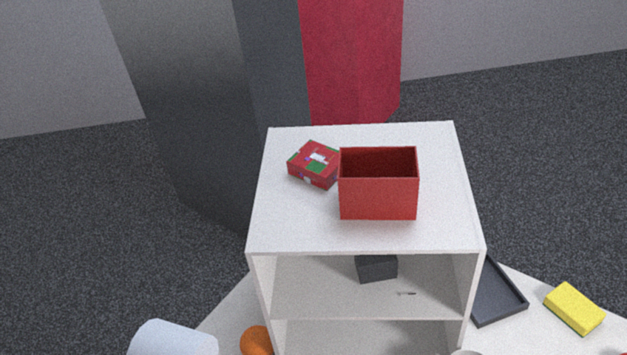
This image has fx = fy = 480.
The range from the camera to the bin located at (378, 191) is 26.7 inches.
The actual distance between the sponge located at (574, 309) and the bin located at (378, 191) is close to 22.0 inches.
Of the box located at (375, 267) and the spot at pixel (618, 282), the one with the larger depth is the spot at pixel (618, 282).
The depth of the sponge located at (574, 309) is 37.3 inches.
